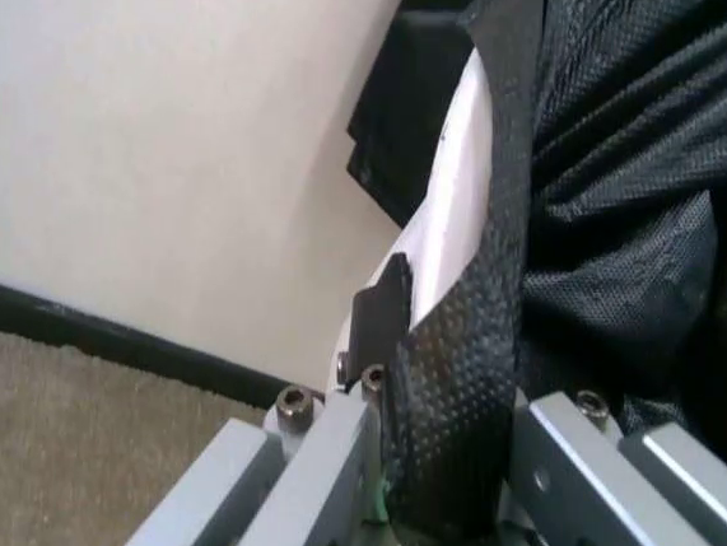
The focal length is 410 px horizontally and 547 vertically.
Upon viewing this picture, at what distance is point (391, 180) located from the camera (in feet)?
1.149

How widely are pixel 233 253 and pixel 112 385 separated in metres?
0.207

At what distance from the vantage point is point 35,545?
0.398 meters

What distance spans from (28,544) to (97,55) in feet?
1.137

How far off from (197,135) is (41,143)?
0.137 meters

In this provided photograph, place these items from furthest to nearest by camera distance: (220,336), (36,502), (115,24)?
1. (220,336)
2. (36,502)
3. (115,24)

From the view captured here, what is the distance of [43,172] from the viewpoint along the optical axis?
0.394 meters

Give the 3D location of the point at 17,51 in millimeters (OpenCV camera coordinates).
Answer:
(-279, -134, 339)

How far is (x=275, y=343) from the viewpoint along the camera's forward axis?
55.5 centimetres

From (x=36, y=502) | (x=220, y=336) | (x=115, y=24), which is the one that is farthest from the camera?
(x=220, y=336)

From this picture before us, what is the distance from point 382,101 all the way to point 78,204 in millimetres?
315

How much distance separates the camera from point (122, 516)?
1.472 feet

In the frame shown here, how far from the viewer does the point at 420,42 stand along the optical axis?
1.005 feet

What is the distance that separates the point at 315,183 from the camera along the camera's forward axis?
1.430 feet

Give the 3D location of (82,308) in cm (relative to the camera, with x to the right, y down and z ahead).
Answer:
(-32.5, 3.1, 48.1)

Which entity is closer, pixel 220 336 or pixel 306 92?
pixel 306 92

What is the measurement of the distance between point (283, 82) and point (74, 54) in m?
0.169

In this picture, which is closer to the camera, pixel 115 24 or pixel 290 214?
pixel 115 24

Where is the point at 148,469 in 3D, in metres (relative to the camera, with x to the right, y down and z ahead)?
(-0.253, 0.173, 0.486)

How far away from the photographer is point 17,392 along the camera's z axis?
0.453m

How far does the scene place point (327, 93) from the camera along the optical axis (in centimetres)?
38.7

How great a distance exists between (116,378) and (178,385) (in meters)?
0.073

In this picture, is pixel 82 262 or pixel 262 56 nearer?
pixel 262 56
